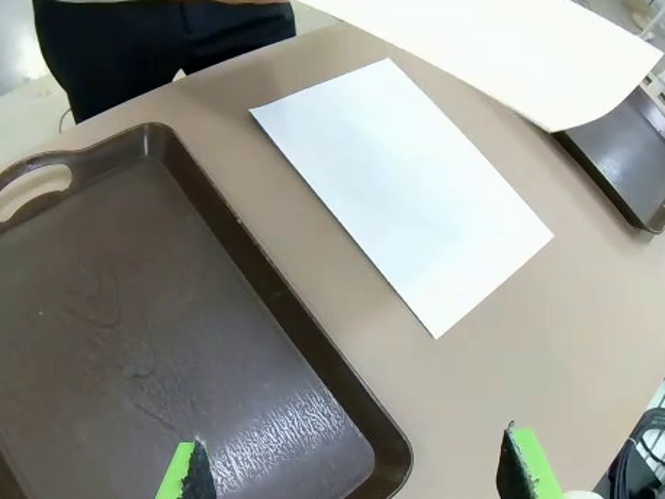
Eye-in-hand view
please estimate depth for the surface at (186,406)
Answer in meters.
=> Around 0.38m.
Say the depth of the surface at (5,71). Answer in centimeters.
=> Around 153cm.
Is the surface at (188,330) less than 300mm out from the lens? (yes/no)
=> No.
